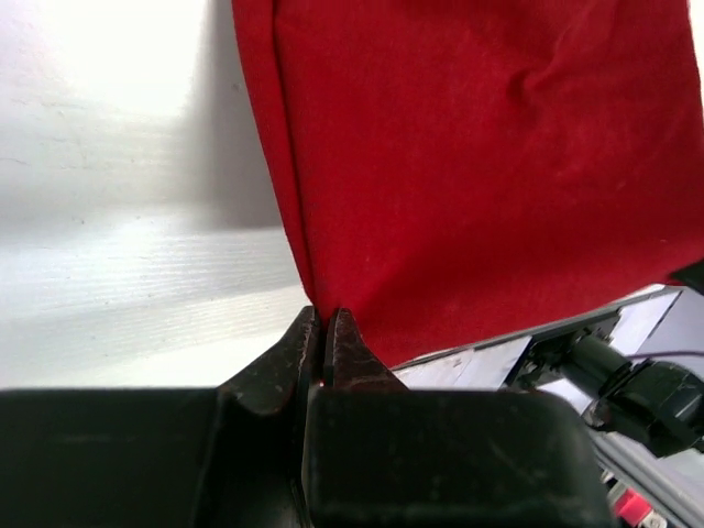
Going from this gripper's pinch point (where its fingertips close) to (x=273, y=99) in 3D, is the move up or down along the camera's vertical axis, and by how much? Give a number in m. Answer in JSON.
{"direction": "up", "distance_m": 0.080}

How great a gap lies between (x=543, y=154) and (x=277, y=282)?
16.3cm

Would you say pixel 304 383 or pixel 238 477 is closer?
pixel 238 477

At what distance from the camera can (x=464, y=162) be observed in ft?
0.724

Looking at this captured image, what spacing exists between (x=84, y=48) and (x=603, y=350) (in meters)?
0.544

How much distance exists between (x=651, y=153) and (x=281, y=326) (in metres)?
0.232

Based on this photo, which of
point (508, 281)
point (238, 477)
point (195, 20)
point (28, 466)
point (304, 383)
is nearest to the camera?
point (28, 466)

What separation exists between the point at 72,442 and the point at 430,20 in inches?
7.97

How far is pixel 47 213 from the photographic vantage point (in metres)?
0.155

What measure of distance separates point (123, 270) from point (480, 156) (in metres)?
0.180

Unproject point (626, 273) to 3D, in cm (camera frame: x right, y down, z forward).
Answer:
(14.2, 0.3, 21.5)

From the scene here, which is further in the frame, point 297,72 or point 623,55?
point 623,55

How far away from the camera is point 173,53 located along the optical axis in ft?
0.493

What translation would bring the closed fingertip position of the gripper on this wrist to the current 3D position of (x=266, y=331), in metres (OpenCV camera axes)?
(-0.039, 0.019, 0.097)

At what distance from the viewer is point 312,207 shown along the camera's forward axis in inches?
6.77

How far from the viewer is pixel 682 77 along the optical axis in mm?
243

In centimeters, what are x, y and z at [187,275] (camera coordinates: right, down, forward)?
(-7.2, 0.3, 20.0)

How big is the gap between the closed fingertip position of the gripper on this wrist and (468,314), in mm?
70

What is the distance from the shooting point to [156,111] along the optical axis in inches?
6.18

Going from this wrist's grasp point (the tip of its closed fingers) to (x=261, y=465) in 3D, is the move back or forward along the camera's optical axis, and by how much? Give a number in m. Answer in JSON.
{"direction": "back", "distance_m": 0.095}

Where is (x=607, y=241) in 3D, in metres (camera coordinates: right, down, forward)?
(0.134, -0.014, 0.218)

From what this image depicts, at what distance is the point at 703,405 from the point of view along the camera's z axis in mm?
410

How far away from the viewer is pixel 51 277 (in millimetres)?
168

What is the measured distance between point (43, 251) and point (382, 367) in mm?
142

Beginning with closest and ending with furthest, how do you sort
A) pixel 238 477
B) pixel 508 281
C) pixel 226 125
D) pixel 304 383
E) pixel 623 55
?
pixel 238 477, pixel 304 383, pixel 226 125, pixel 508 281, pixel 623 55

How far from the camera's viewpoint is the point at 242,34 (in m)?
0.153

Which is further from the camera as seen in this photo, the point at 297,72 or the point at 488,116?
the point at 488,116
